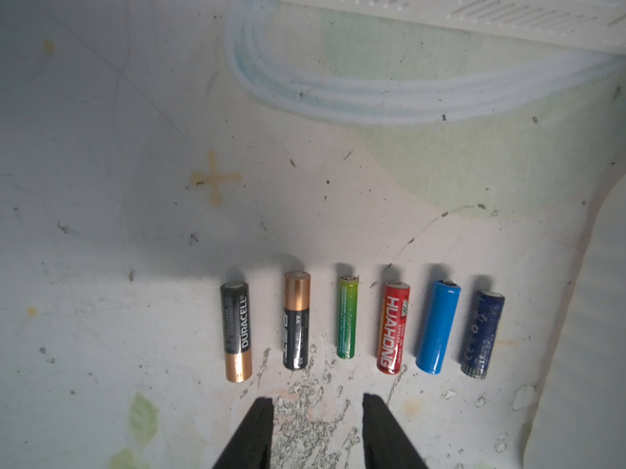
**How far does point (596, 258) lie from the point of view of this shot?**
14.2 centimeters.

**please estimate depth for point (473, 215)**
14.4 centimeters.

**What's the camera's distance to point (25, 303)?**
13.3 centimeters.

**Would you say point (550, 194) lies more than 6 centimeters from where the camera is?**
Yes.

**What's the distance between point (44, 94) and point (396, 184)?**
16.5 centimeters.

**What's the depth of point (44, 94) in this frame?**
12.0 centimeters.

